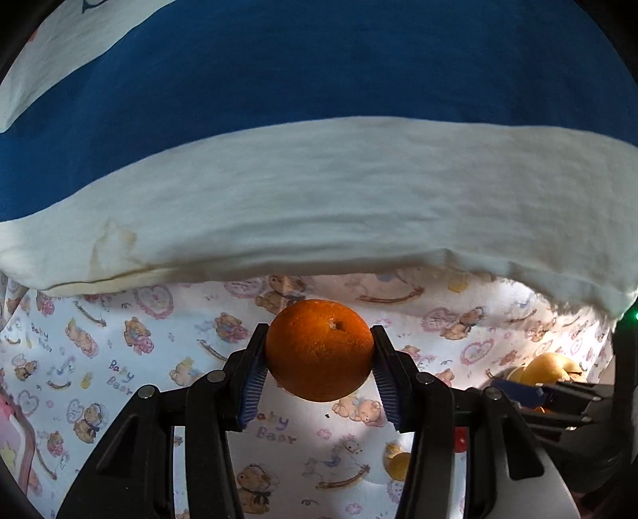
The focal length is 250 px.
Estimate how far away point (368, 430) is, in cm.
15.4
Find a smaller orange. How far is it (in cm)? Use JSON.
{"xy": [319, 345], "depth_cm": 9.1}
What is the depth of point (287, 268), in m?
0.066
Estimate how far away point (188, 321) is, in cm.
15.1
